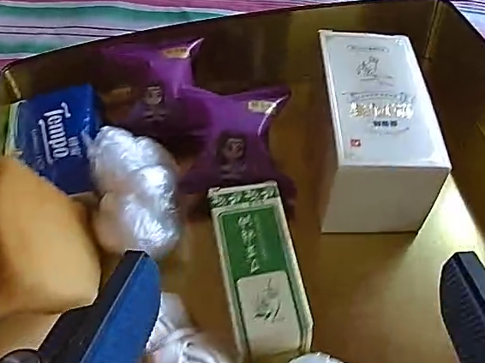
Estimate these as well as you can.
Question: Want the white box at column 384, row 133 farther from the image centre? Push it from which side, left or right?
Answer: Left

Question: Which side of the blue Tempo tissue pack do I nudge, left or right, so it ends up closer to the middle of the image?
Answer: Left

